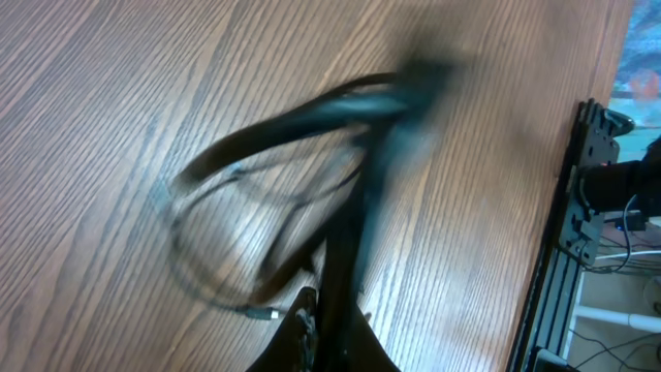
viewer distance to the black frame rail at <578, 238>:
447 millimetres
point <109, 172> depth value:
299 millimetres
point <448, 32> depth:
459 millimetres
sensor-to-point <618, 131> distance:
521 millimetres
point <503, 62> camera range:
487 millimetres
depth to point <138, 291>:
293 millimetres
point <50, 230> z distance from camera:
278 millimetres
